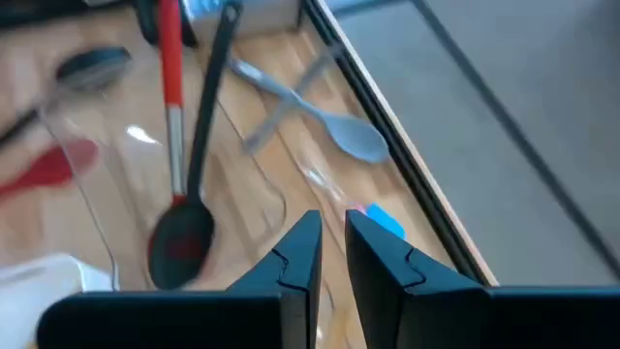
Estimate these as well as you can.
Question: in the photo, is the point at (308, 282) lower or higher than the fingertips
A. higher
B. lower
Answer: B

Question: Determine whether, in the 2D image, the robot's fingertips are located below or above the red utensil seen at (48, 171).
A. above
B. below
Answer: B

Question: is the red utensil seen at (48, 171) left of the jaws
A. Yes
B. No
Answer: A

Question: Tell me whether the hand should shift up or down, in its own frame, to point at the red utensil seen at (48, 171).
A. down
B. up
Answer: A

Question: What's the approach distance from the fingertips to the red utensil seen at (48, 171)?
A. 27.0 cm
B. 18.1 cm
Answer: A

